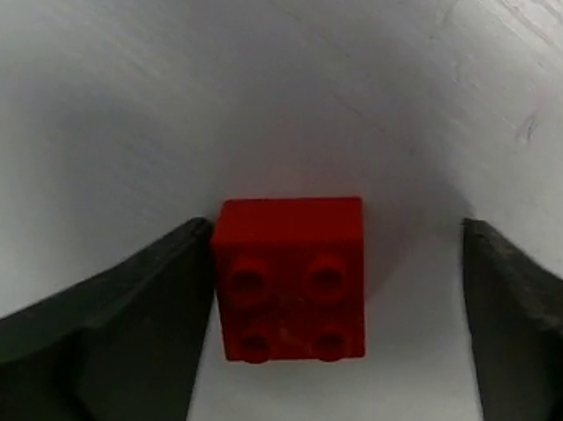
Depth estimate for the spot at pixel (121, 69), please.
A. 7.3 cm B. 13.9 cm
B
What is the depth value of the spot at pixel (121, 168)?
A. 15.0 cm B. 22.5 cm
A
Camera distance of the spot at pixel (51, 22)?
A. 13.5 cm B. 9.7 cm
A
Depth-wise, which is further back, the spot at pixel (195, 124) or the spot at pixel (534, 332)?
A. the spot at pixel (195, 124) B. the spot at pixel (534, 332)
A
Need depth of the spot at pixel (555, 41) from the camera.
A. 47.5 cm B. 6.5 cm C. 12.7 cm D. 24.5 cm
C
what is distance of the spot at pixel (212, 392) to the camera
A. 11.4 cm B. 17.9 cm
B
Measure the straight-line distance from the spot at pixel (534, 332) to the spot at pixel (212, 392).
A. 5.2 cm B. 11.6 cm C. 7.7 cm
B
